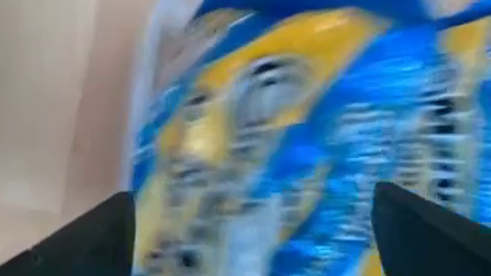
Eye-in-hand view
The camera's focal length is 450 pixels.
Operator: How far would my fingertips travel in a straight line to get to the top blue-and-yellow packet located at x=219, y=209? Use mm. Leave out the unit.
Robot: 19
